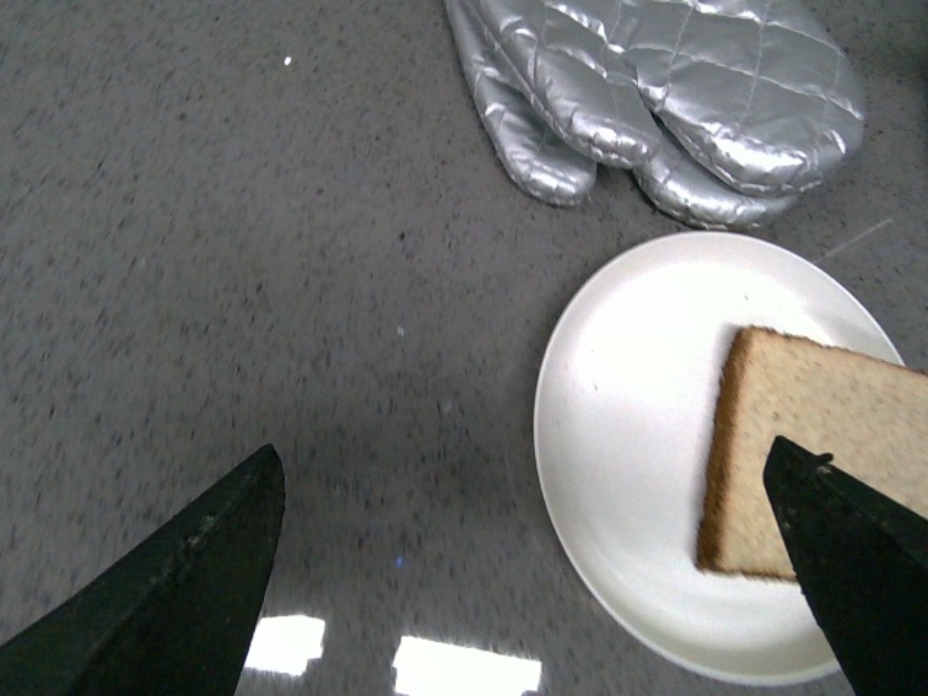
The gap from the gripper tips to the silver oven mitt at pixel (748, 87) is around 9.4 in.
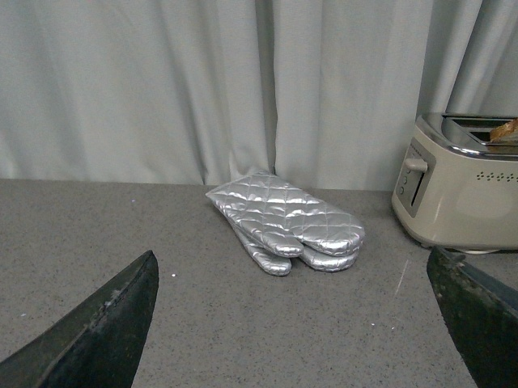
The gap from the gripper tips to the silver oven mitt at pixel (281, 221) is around 17.1 in.
